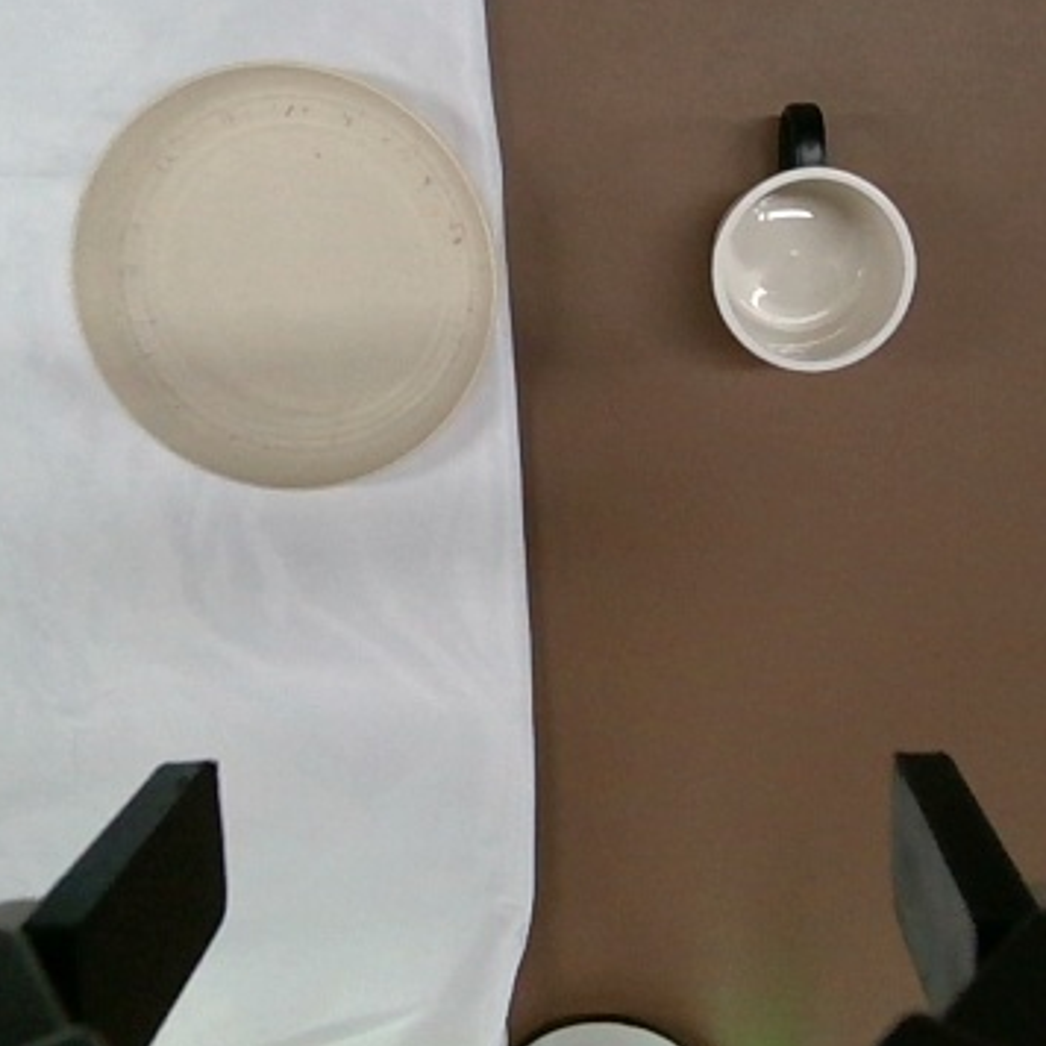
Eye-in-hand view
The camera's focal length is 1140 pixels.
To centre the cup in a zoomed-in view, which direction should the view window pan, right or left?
right

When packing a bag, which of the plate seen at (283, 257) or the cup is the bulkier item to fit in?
the plate

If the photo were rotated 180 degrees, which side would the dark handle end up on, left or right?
left

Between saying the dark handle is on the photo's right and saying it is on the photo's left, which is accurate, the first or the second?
the first

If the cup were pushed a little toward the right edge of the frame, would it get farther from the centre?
yes

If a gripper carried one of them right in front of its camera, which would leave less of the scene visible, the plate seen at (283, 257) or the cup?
the plate

